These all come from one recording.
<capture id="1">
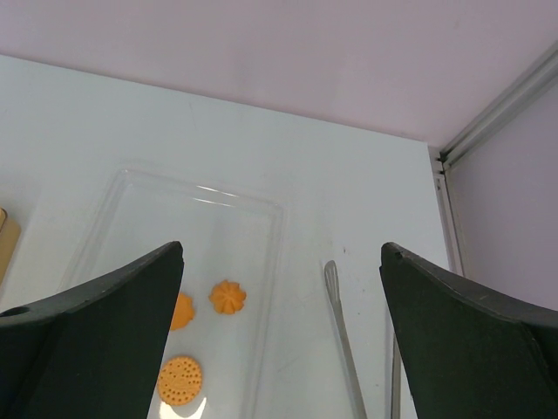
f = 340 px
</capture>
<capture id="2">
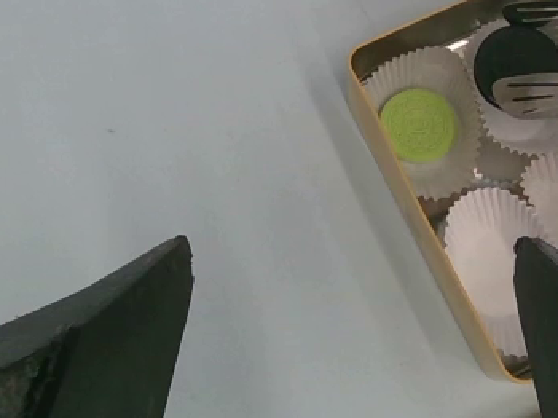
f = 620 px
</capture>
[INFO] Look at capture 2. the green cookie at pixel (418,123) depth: 13.8 inches
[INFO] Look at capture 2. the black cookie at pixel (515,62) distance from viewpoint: 12.4 inches
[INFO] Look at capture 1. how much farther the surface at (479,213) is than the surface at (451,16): 6.1 inches
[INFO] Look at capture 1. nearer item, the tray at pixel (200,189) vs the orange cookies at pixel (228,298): the orange cookies
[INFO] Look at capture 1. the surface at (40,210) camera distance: 16.8 inches
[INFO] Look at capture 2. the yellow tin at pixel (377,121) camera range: 12.7 inches
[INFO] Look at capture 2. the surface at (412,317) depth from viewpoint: 13.2 inches
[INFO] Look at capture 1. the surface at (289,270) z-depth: 18.3 inches
